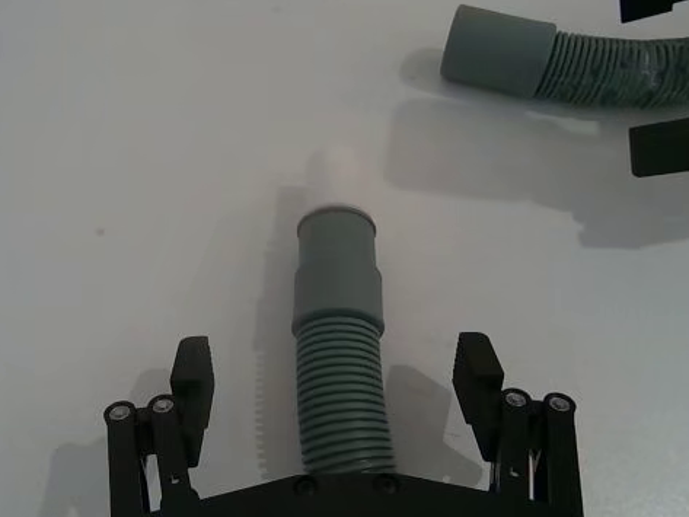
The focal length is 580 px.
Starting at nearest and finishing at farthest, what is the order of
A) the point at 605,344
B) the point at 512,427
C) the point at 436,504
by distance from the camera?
the point at 436,504
the point at 512,427
the point at 605,344

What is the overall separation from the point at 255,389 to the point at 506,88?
15.4 cm

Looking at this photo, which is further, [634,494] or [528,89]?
[528,89]

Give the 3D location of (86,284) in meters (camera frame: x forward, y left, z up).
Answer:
(0.172, 0.079, -0.008)

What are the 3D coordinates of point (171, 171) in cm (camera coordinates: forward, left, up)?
(19.7, 6.0, 3.0)

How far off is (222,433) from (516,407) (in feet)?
0.253

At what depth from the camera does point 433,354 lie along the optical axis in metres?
0.172

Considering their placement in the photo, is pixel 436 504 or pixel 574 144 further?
pixel 574 144

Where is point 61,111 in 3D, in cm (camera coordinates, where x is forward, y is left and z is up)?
(20.5, 10.3, 5.4)

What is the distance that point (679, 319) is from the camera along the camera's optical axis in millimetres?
192

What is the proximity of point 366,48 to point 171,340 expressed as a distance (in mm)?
149

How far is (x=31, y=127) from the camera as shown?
0.200m

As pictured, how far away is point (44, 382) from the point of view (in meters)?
0.155

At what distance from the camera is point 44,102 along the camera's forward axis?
20.7 cm

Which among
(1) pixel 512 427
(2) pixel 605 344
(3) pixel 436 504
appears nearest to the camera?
(3) pixel 436 504

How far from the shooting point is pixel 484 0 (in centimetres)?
28.0

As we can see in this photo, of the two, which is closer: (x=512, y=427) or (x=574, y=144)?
(x=512, y=427)

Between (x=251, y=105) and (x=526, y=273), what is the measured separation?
0.383ft

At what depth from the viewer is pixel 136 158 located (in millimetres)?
198

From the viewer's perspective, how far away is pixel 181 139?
0.205 m

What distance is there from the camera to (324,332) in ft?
0.498

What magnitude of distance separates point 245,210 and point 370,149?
0.053 m
